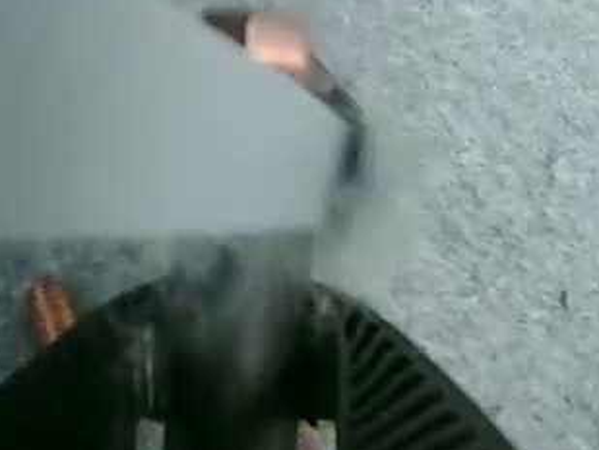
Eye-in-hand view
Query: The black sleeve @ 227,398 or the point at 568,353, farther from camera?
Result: The point at 568,353.
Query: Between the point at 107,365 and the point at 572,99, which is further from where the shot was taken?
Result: The point at 572,99.
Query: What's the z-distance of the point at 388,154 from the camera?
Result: 28.4cm.
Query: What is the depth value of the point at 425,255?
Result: 26.3cm.
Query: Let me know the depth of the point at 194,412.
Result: 12.0cm.
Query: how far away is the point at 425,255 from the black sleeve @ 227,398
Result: 15.4cm.
